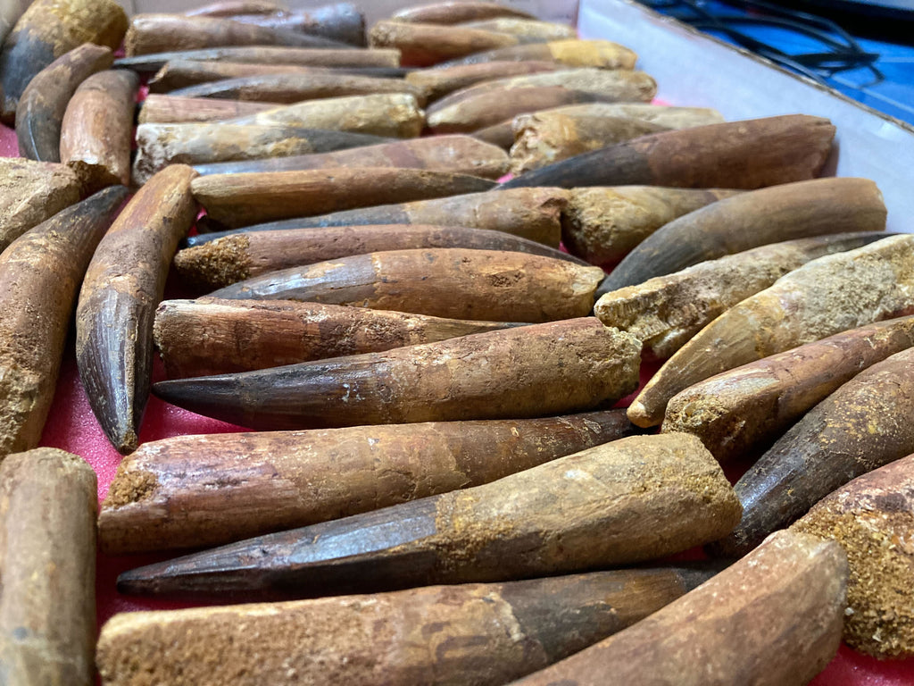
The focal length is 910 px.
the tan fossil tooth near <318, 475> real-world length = 7.6 centimetres
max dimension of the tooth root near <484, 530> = 8.4 centimetres
